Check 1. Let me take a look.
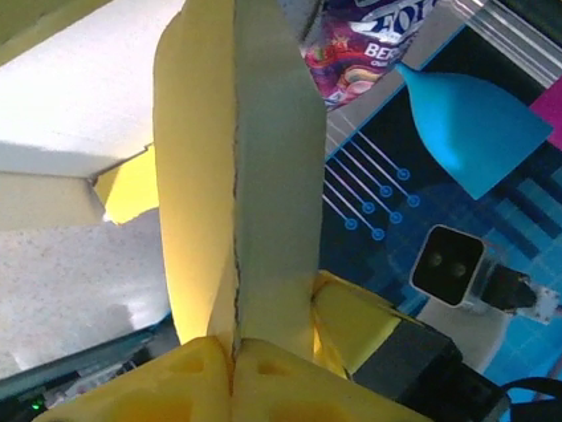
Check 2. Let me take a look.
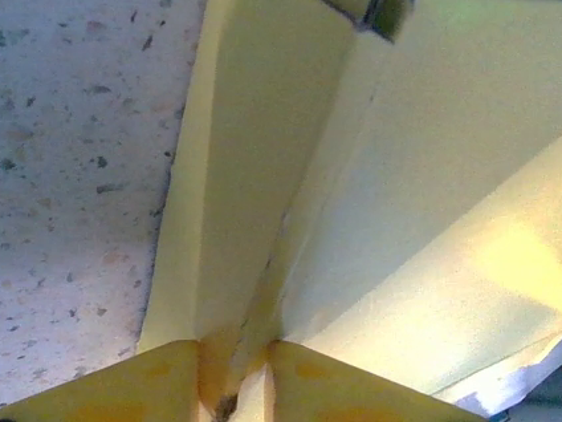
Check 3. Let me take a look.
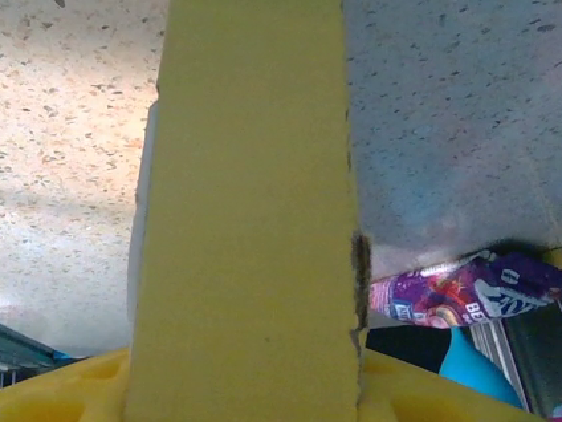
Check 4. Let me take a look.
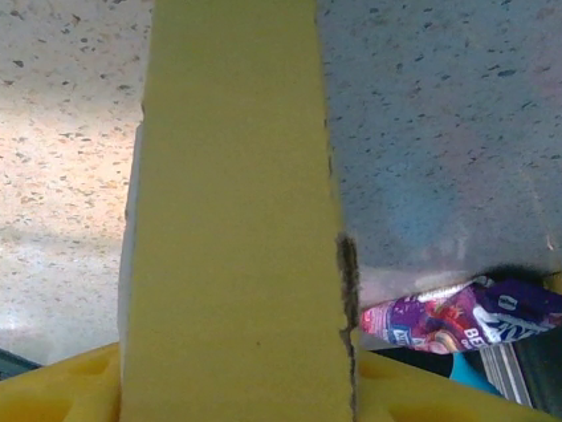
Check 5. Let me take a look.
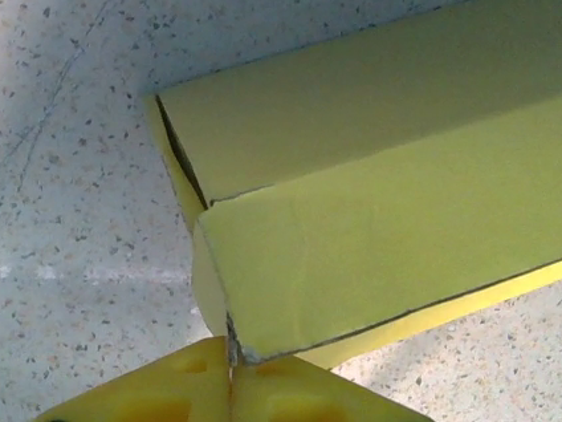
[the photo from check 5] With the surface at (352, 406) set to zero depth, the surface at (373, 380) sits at 22.6 cm.
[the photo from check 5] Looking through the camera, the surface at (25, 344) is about 23.4 cm away.
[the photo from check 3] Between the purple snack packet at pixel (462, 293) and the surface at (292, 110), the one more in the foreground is the surface at (292, 110).
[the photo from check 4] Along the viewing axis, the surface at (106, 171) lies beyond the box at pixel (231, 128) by 10.5 cm.
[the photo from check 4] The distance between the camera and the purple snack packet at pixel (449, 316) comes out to 46.2 cm.
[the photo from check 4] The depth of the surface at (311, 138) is 8.2 cm.
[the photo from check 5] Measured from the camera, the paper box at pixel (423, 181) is 10.8 cm away.
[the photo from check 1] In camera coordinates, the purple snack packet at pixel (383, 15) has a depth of 34.0 cm.
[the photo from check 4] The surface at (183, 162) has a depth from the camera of 8.0 cm.
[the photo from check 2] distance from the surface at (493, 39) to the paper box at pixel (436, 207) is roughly 3.4 cm
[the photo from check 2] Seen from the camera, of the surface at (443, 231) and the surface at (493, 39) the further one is the surface at (443, 231).
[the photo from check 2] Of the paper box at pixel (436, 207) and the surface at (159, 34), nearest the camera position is the surface at (159, 34).
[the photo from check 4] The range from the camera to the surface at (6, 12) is 11.0 cm.
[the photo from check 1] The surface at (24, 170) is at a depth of 23.9 cm.
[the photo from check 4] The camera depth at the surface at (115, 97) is 14.7 cm.
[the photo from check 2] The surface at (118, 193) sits 8.7 cm from the camera.
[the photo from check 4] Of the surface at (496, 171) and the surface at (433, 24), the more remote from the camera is the surface at (496, 171).
